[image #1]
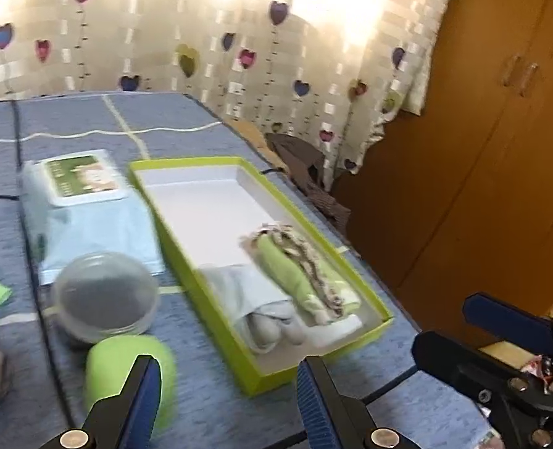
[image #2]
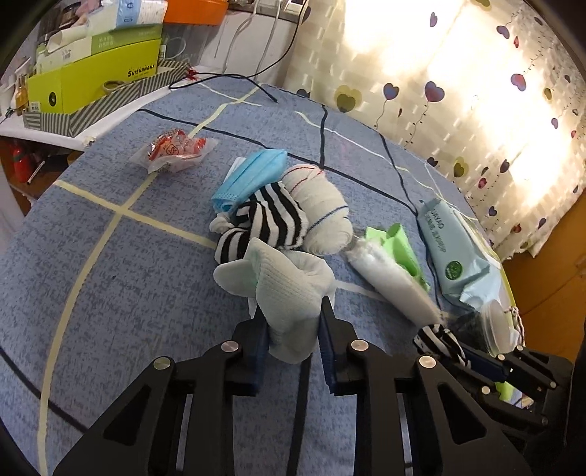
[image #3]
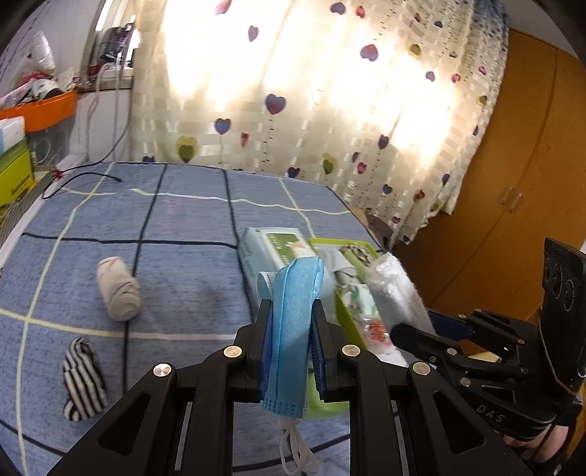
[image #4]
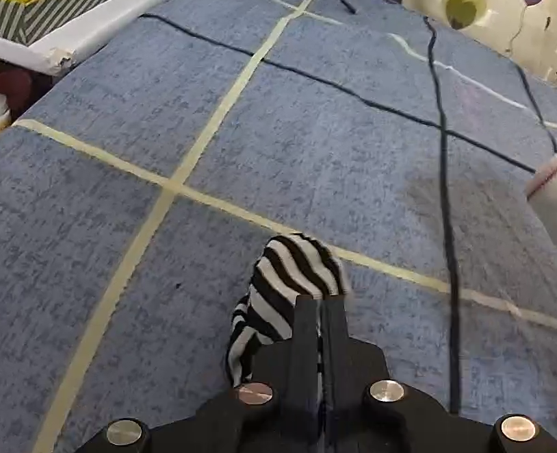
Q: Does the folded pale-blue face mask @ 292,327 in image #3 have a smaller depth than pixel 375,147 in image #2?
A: yes
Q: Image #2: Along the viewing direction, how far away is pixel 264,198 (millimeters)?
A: 158 mm
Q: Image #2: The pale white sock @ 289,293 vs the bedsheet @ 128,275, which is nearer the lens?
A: the pale white sock
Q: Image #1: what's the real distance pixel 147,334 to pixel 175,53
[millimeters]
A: 668 mm
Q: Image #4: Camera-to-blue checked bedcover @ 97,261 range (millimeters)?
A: 177 mm
